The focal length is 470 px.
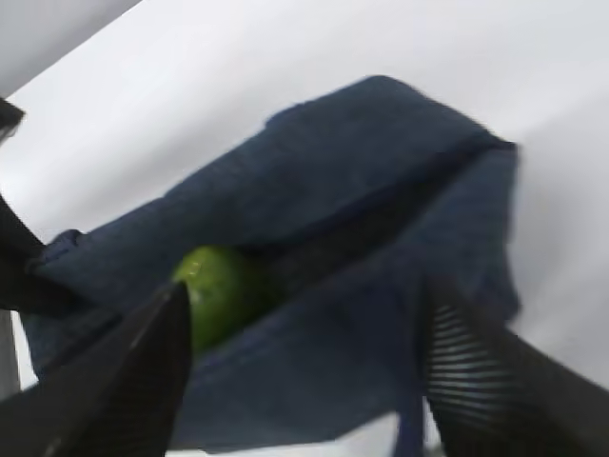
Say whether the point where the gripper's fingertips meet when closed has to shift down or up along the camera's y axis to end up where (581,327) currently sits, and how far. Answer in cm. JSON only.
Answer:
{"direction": "down", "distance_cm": 4.5}

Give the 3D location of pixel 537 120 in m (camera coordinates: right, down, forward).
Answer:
(0.168, -0.066, 0.344)

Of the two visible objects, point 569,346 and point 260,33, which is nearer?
point 569,346

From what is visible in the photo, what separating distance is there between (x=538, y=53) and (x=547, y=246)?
0.157 meters

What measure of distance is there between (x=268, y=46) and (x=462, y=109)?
0.700 ft

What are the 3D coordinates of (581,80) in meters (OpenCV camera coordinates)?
(0.201, -0.095, 0.343)

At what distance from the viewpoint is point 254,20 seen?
50.1 centimetres

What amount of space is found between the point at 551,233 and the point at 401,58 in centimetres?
19.6

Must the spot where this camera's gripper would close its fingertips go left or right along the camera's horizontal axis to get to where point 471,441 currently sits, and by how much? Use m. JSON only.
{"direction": "right", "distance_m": 0.032}

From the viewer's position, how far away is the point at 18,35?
0.570 m

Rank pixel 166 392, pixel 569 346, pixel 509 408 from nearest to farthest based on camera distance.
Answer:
pixel 509 408
pixel 166 392
pixel 569 346

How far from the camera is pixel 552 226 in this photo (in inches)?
12.30

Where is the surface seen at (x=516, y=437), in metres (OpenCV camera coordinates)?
(0.031, 0.033, 0.070)

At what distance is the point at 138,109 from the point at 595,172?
0.437m

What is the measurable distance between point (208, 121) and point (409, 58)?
0.202 meters

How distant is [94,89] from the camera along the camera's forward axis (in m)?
0.559

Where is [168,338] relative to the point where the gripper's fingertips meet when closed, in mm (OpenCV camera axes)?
(-28, 2, -21)

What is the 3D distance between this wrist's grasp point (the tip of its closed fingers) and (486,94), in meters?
0.307

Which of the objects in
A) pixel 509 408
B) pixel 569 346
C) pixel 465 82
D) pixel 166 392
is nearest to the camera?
pixel 509 408

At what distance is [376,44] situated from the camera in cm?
42.7

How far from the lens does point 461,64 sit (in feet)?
1.267

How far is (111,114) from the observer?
1.740 feet

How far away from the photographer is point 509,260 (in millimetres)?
314

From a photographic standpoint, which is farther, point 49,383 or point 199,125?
point 199,125

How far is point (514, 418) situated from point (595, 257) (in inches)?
10.68

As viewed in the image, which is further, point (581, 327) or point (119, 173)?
point (119, 173)

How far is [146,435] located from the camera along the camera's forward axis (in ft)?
0.293
